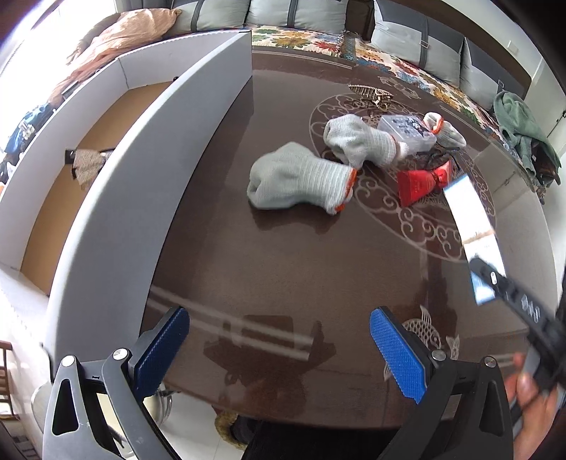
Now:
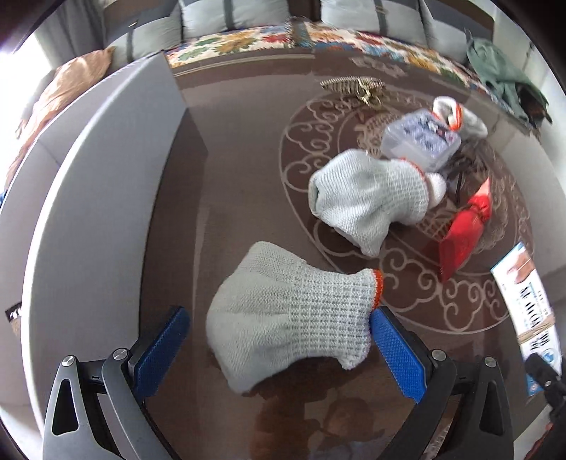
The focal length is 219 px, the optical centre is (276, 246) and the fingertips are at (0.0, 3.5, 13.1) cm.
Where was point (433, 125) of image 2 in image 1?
[416, 124]
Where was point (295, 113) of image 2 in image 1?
[326, 98]
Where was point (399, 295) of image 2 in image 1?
[369, 200]
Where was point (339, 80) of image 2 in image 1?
[362, 86]
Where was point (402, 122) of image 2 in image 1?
[393, 116]
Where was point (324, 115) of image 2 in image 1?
[345, 105]
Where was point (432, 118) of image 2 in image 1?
[418, 121]
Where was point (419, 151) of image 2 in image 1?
[398, 132]
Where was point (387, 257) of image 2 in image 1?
[364, 180]
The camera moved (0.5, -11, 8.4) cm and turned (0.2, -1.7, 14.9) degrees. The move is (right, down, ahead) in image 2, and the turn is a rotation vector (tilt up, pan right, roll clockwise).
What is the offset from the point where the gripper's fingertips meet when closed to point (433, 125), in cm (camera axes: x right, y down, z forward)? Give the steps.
Same point in image 1: (416, 124)
Lens distortion: too large to triangulate
Depth by eye ≈ 15.7 cm
Right of the camera ≈ 16.3 cm
Down from the camera ≈ -12.6 cm
Offset = (right, down, depth) - fingertips = (16.3, -12.6, 15.7) - (0.0, 3.5, 13.1) = (16.3, -16.1, 2.6) cm
Between the fingers? no
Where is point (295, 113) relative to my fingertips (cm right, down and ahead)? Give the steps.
Same point in image 1: (326, 98)
Lens distortion: too large to triangulate
Depth by eye ≈ 21.5 cm
Right of the camera ≈ 2.1 cm
Down from the camera ≈ -15.2 cm
Offset = (right, down, depth) - fingertips = (2.1, -15.2, 21.5) - (0.0, 3.5, 13.1) = (2.1, -18.7, 8.4) cm
Between the fingers? no
